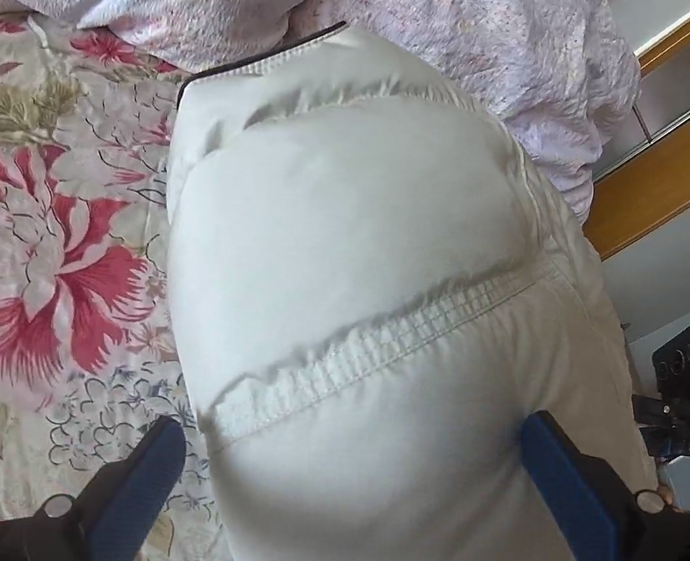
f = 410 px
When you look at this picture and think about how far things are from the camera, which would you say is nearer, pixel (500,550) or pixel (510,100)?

Pixel (500,550).

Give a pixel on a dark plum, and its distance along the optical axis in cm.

Not in this picture.

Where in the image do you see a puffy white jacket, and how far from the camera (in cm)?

(357,287), 11.6cm

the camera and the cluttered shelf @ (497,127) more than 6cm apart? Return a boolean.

Cluttered shelf not visible.

